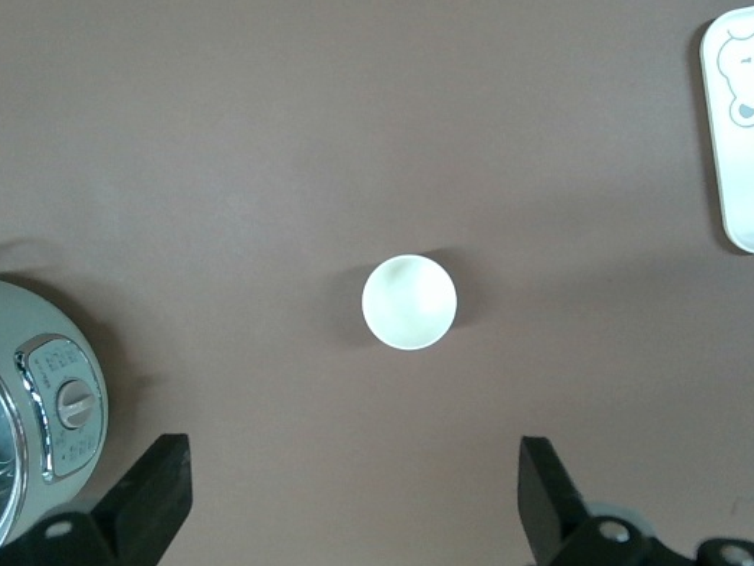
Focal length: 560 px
what's the side-to-side gap from the fingers to the white cup
[mm]
27 to the right
With 100 millimetres more along my pointing direction, would I still be short of the white cup?
Yes
